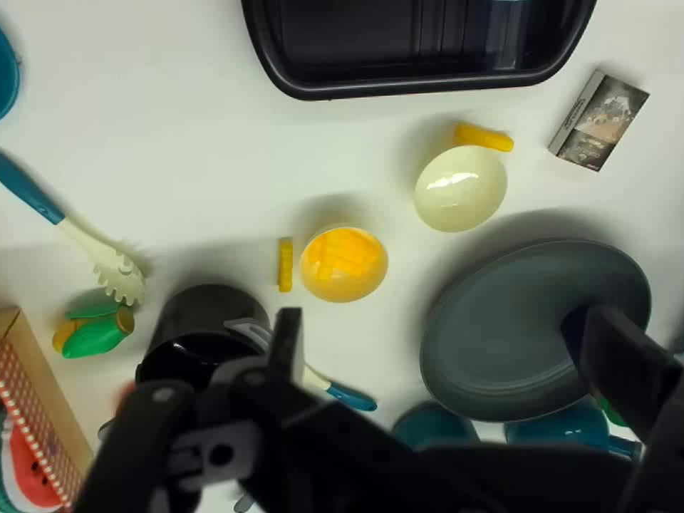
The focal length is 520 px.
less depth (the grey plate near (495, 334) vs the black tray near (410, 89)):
the black tray
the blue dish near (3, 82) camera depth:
0.375 metres
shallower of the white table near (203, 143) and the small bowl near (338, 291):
the white table
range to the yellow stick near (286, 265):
0.496 metres
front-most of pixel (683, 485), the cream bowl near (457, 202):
pixel (683, 485)
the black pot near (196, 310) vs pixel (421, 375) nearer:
the black pot near (196, 310)
